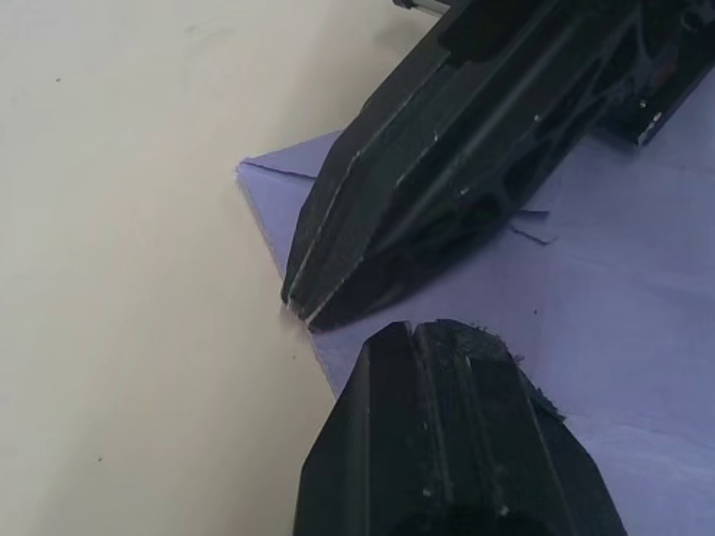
Q: Tell me how far it is between pixel x=682, y=451 and pixel x=72, y=368.
(A) 20.1 cm
(B) 10.4 cm
A: B
Q: Guess how far pixel x=288, y=302 is from the lens.
(A) 28.1 cm
(B) 16.6 cm
(C) 9.8 cm
(D) 47.7 cm
A: C
Q: Can you tell how far pixel x=673, y=49 is from the camera?
(A) 10.1 cm
(B) 20.0 cm
A: A
Q: What is the distance between the camera and pixel x=72, y=368?
(A) 5.2 cm
(B) 2.6 cm
(C) 20.9 cm
(D) 10.4 cm
A: D
Q: From the camera, how far is pixel x=497, y=78?
(A) 4.9 cm
(B) 2.8 cm
(C) 8.7 cm
A: C
